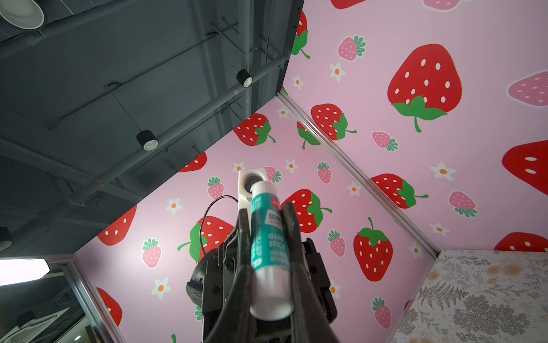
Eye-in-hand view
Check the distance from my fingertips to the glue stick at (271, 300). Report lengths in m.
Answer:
approximately 0.015 m
